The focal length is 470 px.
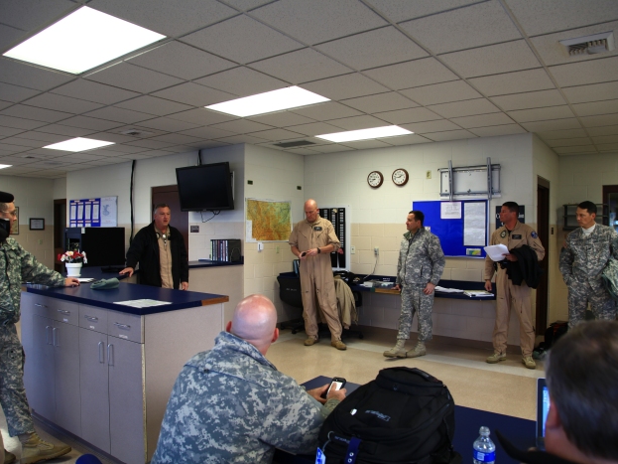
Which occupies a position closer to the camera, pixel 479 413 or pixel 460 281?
pixel 479 413

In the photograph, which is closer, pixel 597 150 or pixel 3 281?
pixel 3 281

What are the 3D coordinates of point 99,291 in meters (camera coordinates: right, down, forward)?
(-1.53, 0.44, 3.45)

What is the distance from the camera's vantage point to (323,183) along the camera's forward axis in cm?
689

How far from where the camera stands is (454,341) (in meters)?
5.80

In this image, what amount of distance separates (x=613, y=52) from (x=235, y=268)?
14.9ft

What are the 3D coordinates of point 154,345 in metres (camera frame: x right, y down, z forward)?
(-0.92, 0.67, 2.78)

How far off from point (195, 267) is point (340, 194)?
2362mm

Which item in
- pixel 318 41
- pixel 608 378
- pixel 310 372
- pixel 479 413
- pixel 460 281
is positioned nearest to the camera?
pixel 608 378

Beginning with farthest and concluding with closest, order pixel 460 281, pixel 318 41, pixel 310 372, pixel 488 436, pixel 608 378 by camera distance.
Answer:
pixel 460 281 → pixel 310 372 → pixel 318 41 → pixel 488 436 → pixel 608 378

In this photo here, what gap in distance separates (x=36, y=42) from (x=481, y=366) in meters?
4.80

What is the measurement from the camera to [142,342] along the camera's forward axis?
272cm

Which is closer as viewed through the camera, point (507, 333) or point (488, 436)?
point (488, 436)

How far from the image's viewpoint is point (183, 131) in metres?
5.50

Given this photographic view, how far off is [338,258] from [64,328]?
13.3ft

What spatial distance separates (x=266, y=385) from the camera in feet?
5.03

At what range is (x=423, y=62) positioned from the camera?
3.20 metres

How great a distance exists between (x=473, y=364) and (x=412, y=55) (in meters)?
3.39

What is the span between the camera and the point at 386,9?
244 cm

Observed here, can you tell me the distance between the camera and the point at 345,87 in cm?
380

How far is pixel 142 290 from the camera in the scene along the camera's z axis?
356 centimetres

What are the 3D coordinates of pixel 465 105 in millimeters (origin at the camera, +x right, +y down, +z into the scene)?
(1441, -1157, 4267)

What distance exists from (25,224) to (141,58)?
862 centimetres
